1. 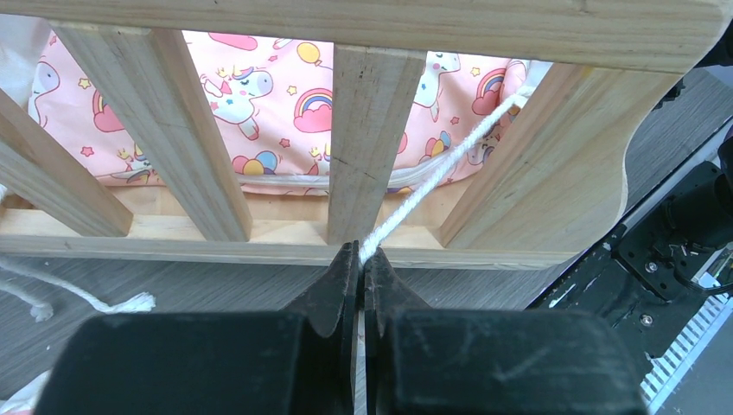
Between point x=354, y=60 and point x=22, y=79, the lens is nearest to point x=354, y=60.
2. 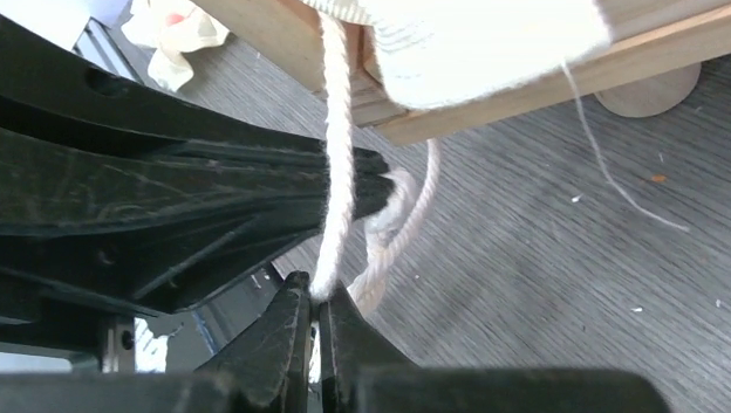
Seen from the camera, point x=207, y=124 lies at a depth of 12.6 centimeters.
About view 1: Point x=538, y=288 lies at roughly 36.3 centimeters from the camera.
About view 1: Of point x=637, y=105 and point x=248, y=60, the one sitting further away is point x=248, y=60.
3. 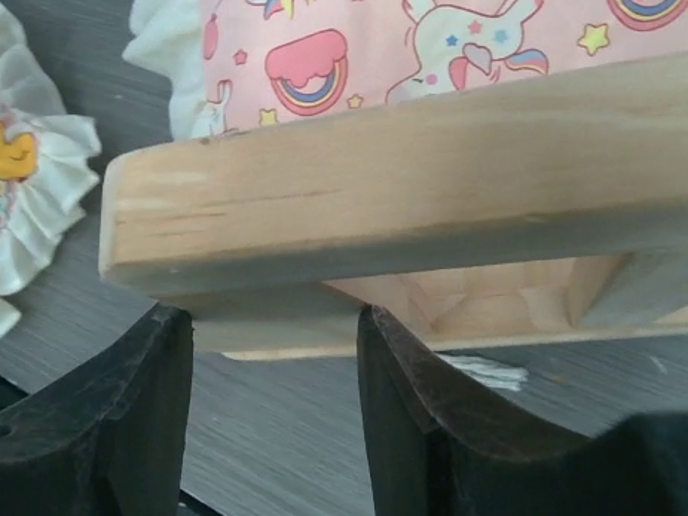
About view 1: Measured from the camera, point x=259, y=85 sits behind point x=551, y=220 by 3.6 centimeters.
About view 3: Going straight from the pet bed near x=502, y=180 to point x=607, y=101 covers 1.4 centimeters.
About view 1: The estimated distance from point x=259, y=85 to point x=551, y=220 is 19.2 centimeters.
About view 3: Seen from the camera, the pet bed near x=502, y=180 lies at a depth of 7.4 centimeters.
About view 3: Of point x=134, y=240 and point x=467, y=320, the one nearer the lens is point x=134, y=240.
